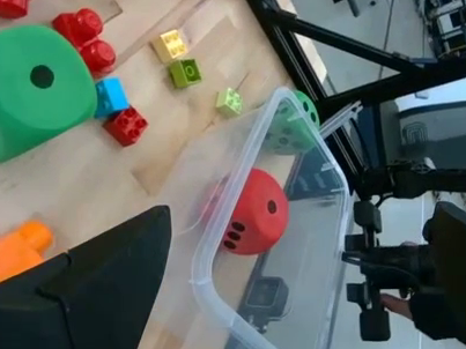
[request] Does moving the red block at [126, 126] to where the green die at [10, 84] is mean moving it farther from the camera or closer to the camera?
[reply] closer
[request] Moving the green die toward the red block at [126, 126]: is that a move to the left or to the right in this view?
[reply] right
